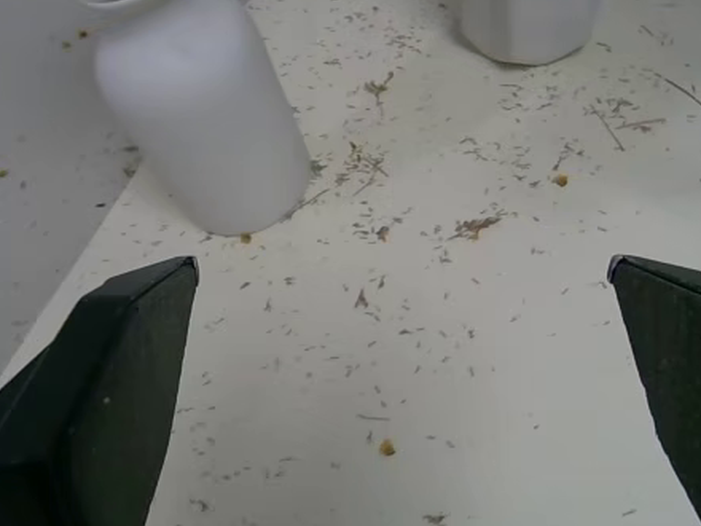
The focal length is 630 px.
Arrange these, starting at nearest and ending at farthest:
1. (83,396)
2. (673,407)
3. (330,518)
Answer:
(83,396)
(673,407)
(330,518)

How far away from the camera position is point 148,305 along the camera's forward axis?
0.082m

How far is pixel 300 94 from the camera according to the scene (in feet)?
1.240

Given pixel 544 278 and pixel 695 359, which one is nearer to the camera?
pixel 695 359

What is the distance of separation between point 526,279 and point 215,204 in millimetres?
152

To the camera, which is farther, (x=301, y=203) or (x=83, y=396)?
(x=301, y=203)

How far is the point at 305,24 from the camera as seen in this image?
413 mm

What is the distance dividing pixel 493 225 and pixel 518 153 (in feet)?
0.150

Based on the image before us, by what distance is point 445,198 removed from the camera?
31.5cm

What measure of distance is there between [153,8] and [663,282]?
0.217m

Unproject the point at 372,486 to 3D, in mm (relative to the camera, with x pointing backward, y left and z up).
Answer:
(-251, -9, -89)

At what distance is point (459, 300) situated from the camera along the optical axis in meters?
0.284

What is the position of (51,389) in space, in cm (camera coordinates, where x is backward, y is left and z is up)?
(-6.6, 3.1, -1.3)

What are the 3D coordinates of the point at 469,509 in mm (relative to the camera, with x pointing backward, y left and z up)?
(-239, -45, -93)

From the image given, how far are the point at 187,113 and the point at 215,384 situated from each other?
0.123m

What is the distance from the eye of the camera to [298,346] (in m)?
0.291

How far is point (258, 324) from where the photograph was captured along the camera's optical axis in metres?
0.302

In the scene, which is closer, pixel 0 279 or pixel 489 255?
pixel 489 255

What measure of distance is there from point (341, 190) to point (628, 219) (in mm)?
141

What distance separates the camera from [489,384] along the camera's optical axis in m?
0.262

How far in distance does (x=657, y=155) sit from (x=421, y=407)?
168 mm

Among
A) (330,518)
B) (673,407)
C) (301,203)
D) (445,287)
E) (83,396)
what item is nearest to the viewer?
(83,396)

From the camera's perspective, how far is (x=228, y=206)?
12.14 inches
